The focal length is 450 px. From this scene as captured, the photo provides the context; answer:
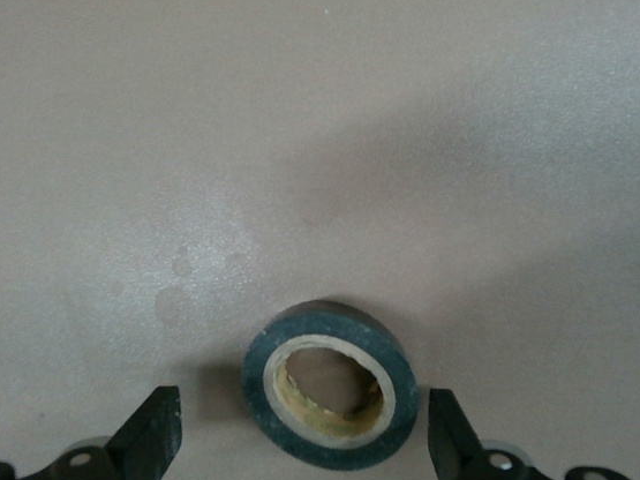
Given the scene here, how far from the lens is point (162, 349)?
0.156 m

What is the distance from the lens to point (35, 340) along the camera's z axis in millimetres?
160

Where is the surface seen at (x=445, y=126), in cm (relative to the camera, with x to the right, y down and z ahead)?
(4.0, -3.6, 14.2)

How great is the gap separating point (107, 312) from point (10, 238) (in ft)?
0.142

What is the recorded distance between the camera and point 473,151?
0.466 ft

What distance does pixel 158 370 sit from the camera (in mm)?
156

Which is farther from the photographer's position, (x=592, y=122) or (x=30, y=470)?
(x=30, y=470)

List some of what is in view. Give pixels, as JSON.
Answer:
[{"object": "dark tape ring", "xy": [329, 385]}]

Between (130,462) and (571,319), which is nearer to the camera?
(130,462)

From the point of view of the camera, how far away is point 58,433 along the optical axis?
0.530 ft

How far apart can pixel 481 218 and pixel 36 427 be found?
173 millimetres

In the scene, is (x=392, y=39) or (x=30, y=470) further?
(x=30, y=470)

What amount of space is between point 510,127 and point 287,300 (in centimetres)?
9.1

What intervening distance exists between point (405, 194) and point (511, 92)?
0.046 metres

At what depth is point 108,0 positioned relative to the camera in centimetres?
15.1

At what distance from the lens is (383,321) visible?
14.8 cm

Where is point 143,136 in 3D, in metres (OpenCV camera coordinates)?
(-0.059, -0.035, 0.152)

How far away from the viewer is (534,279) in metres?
0.142
